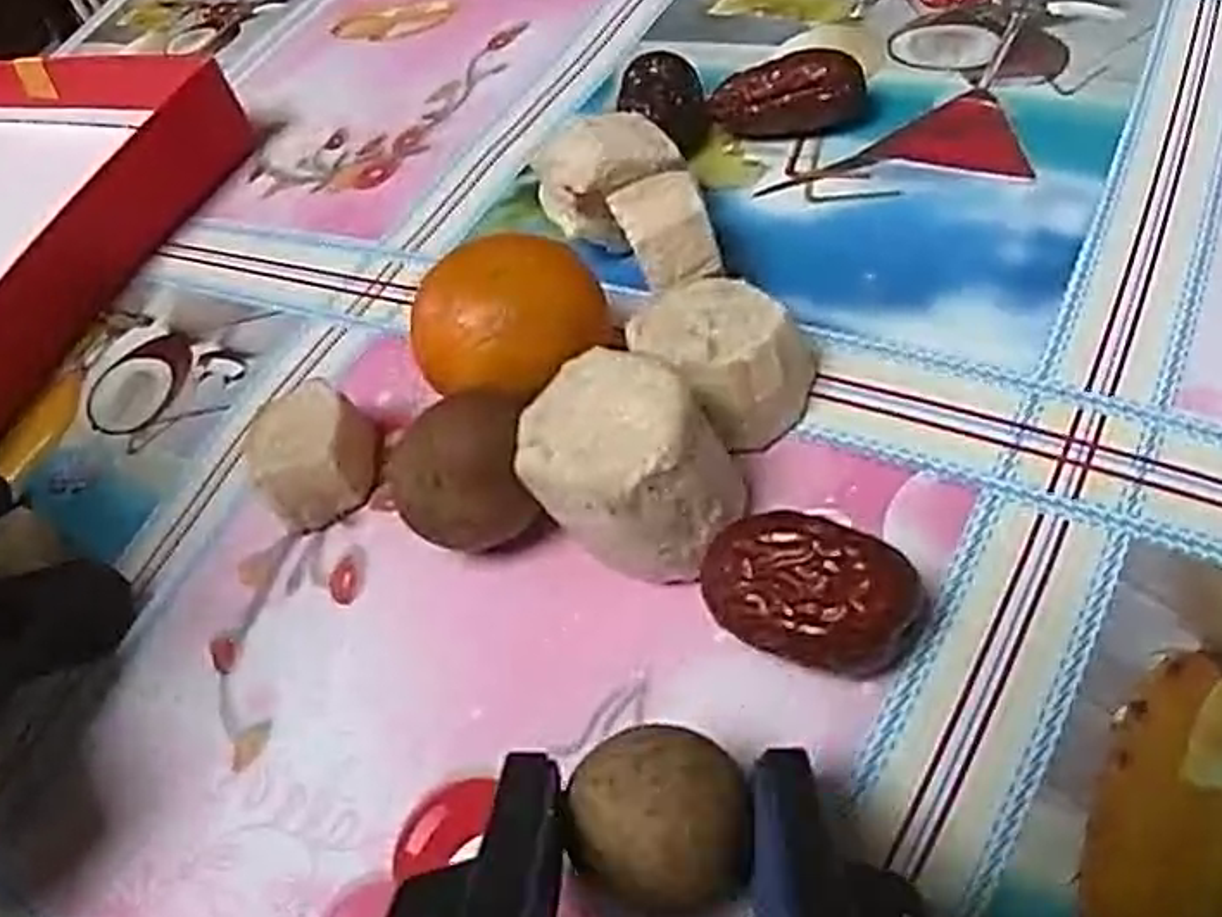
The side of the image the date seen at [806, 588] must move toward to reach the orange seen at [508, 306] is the left.
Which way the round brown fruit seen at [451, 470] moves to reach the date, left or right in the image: right.
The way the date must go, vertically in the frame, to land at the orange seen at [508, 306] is up.
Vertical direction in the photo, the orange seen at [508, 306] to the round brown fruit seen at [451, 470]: down.
